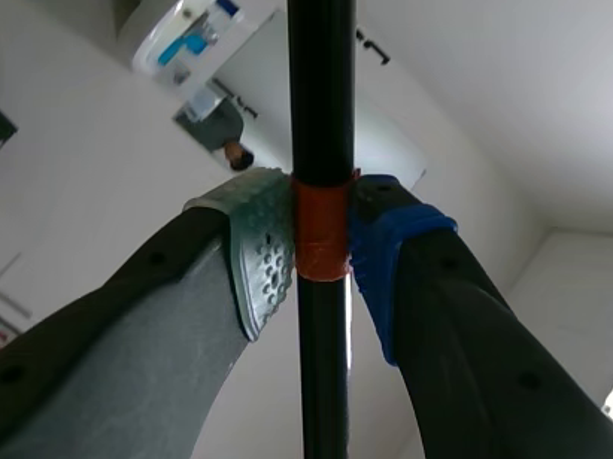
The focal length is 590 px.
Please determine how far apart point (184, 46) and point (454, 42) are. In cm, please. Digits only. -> 98.3
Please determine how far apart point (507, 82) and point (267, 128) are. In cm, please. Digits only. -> 95.9
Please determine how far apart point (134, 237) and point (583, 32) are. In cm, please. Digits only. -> 163.5
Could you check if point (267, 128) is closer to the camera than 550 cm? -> yep
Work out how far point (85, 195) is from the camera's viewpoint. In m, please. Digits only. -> 2.081
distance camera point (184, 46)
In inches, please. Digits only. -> 84.1
